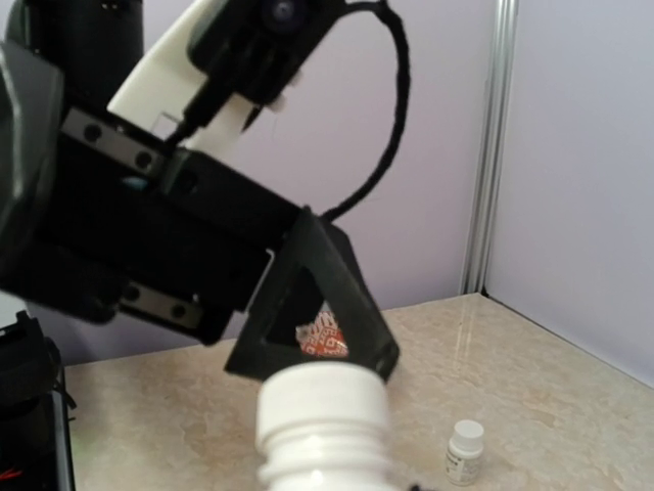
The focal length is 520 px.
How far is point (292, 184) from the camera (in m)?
0.76
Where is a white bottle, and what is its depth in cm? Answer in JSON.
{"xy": [323, 421], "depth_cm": 8.6}
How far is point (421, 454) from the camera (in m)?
0.52
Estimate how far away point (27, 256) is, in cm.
14.2
